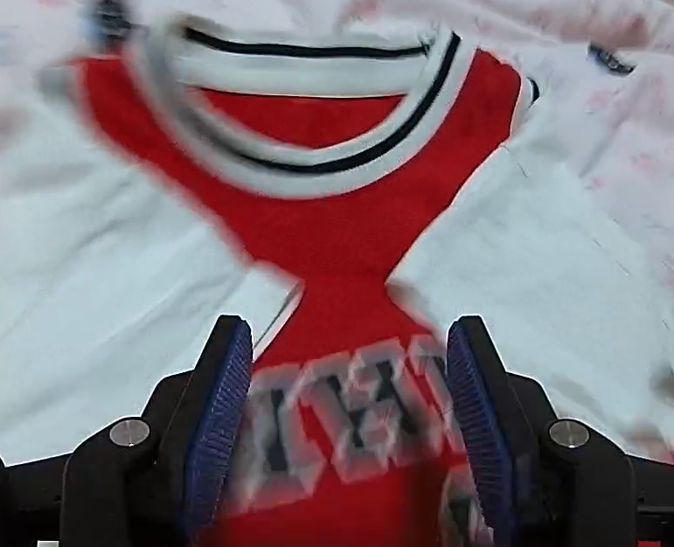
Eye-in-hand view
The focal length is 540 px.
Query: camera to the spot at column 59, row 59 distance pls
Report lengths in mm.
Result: The spot at column 59, row 59 sits about 184mm away.
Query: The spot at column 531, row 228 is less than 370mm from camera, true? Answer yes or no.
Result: Yes.
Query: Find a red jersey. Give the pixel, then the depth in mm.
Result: column 341, row 234, 200mm
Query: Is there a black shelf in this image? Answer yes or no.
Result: No.
